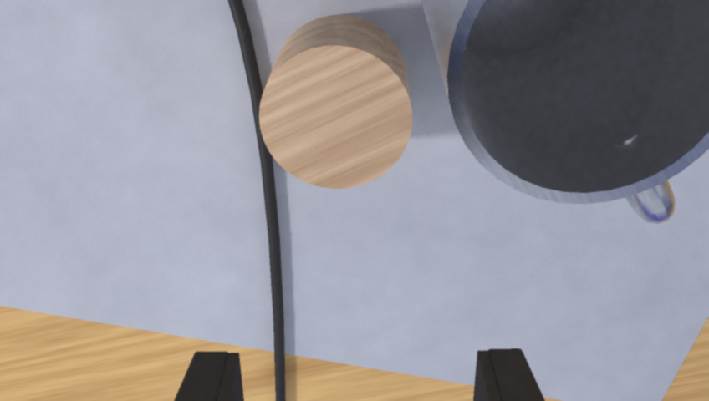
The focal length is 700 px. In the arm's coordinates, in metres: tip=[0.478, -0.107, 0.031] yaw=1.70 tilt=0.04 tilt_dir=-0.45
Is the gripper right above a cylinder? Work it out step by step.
Cylinder: pixel (337, 104)
Going straight down, the gripper lands at: (364, 126)
Error right in the image ≈ -0.009 m
Error up in the image ≈ 0.008 m
Image right, in the arm's axes = (cos(yaw), sin(yaw)) = (cos(1.70), sin(1.70)) = (-0.129, 0.992)
Image up, in the arm's axes = (-sin(yaw), cos(yaw)) = (-0.992, -0.129)
Move = error right × image right + error up × image up = -0.009 × (-0.129, 0.992) + 0.008 × (-0.992, -0.129) = (-0.007, -0.010) m
Goal = tip + move = (0.478, -0.107) + (-0.007, -0.010) = (0.471, -0.117) m
Distance to move = √((-0.007)² + (-0.010)²) = 0.012 m
Lined up (within 0.02 m)? 0.012 < 0.02, so yes
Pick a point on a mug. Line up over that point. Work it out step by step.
Mug: pixel (578, 93)
Going straight down, the gripper lands at: (364, 126)
Error right in the image ≈ 0.066 m
Error up in the image ≈ 0.018 m
Image right, in the arm's axes = (cos(yaw), sin(yaw)) = (cos(1.70), sin(1.70)) = (-0.129, 0.992)
Image up, in the arm's axes = (-sin(yaw), cos(yaw)) = (-0.992, -0.129)
Move = error right × image right + error up × image up = 0.066 × (-0.129, 0.992) + 0.018 × (-0.992, -0.129) = (-0.026, 0.063) m
Goal = tip + move = (0.478, -0.107) + (-0.026, 0.063) = (0.452, -0.044) m
Distance to move = √((-0.026)² + 0.063²) = 0.068 m
Lined up before moving (within 0.02 m)? 0.068 ≥ 0.02, so no
